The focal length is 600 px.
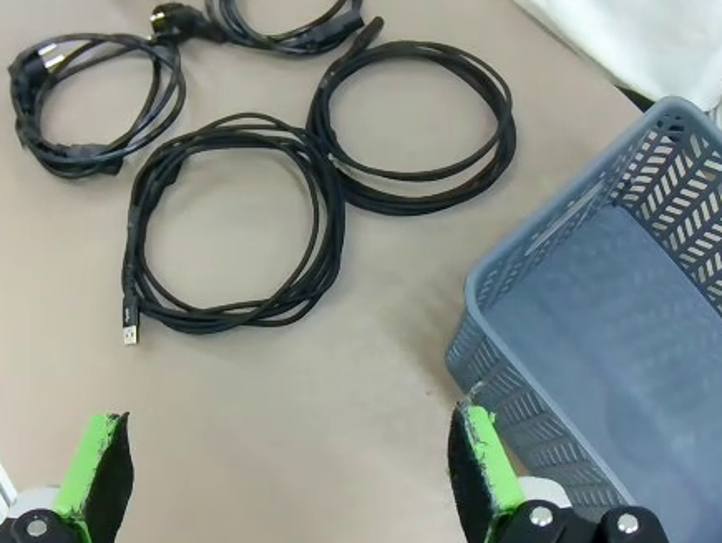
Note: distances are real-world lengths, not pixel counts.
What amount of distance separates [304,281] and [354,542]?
0.178 meters

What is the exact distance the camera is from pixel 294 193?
0.451 m

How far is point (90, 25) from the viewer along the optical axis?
0.511 m

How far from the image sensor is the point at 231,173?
0.454 meters

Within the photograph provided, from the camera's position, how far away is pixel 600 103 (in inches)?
19.62

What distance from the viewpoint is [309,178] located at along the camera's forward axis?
17.56 inches

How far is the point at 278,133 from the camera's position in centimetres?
47.0

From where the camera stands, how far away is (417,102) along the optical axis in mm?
487

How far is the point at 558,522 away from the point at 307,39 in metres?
0.465

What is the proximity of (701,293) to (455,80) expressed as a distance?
10.76 inches

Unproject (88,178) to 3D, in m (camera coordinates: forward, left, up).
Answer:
(0.449, 0.221, 0.076)

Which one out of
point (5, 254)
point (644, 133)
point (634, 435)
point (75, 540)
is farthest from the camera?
point (5, 254)

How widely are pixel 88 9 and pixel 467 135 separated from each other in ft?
1.286

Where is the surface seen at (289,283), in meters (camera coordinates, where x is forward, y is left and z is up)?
(0.398, 0.047, -0.008)

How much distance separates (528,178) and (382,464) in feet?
0.812

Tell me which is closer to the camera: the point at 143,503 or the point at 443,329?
the point at 143,503

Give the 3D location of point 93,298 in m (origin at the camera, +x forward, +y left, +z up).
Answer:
(0.413, 0.197, -0.021)

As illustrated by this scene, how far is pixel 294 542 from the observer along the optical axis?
1.184 feet

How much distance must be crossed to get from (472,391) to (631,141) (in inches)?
7.39

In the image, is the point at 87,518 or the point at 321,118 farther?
the point at 321,118

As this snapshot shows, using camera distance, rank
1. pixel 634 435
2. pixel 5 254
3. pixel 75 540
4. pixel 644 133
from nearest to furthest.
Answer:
pixel 75 540 < pixel 644 133 < pixel 634 435 < pixel 5 254

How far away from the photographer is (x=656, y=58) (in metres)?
0.478
